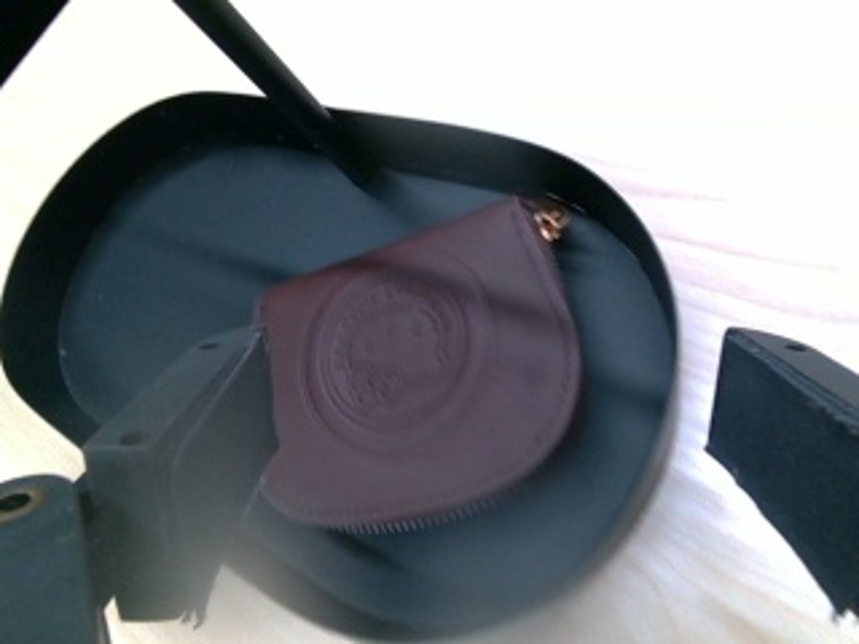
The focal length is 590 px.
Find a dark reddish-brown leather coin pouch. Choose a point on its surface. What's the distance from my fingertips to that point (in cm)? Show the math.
Where the fingertips would meet: pixel (485, 355), depth ≈ 11.2 cm
Dark reddish-brown leather coin pouch: pixel (420, 363), depth ≈ 17.4 cm
Forward = object depth - fingertip depth = 17.4 - 11.2 = 6.2 cm
Right of the fingertips ≈ -1.5 cm
Down from the fingertips ≈ 0.6 cm
Straight-line distance = √(forward² + right² + down²) = √(6.2² + (-1.5)² + 0.6²) = 6.4 cm
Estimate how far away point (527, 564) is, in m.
0.16
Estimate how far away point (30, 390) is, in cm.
24.0
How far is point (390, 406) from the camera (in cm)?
17.4
